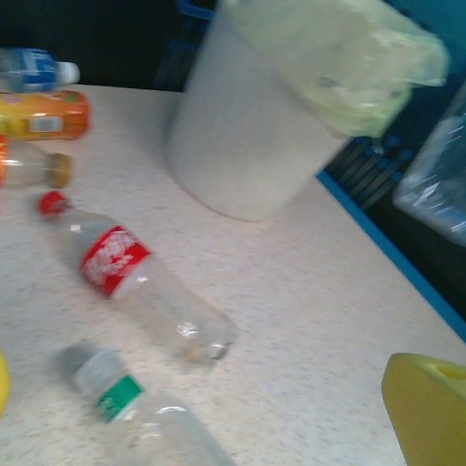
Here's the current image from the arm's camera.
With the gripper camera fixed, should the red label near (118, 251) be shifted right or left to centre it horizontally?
Right.

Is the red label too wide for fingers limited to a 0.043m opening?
Yep.

